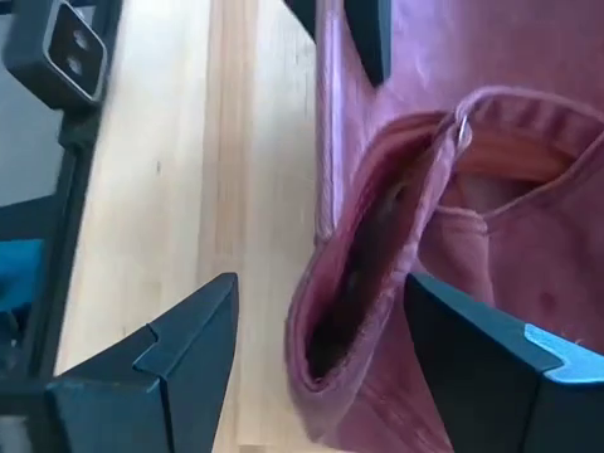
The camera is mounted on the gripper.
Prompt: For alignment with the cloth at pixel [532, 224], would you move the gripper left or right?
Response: right

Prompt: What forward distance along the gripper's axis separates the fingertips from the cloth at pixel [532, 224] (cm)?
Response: 7.1 centimeters

